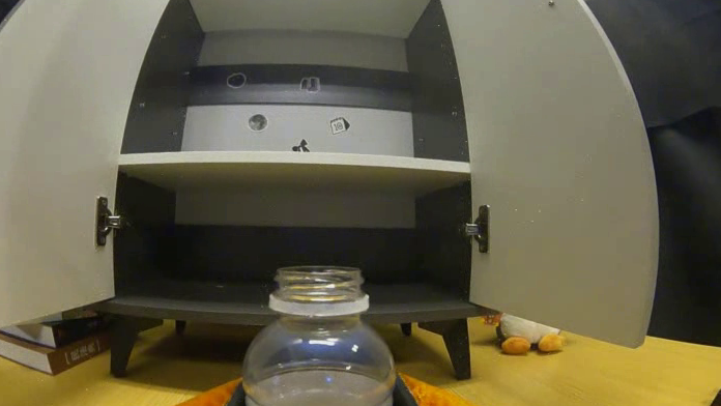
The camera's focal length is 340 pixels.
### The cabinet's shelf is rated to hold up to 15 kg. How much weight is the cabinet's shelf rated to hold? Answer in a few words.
Up to 15 kg

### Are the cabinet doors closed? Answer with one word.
No

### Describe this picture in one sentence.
A clear, open-topped plastic bottle is held in front of a grey and white cabinet with its doors open, standing on a light wood-coloured floor.

### What's the z-distance of the small plush toy seen at column 528, row 335 from the camera? Roughly is fine.
around 47 centimetres

